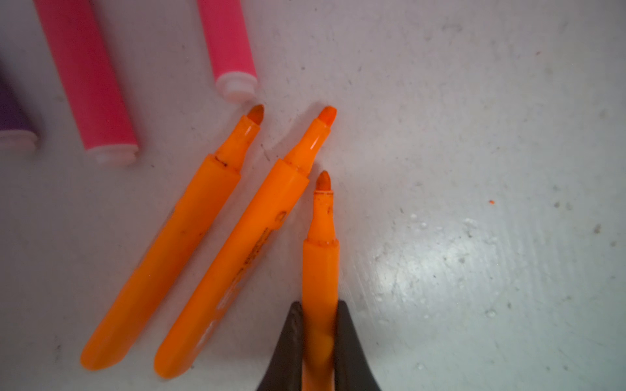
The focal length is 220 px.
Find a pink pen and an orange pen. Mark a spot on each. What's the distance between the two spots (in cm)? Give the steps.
Pink pen: at (229, 61), depth ≈ 7.6 cm
Orange pen: at (216, 178), depth ≈ 8.0 cm
Gap in the image plane ≈ 3.8 cm
Depth gap = 8.0 - 7.6 = 0.4 cm
Distance = √(gap in the image plane² + depth gap²) = √(3.8² + 0.4²) = 3.8 cm
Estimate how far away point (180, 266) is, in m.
0.089
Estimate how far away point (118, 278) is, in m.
0.097
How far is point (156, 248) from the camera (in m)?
0.083
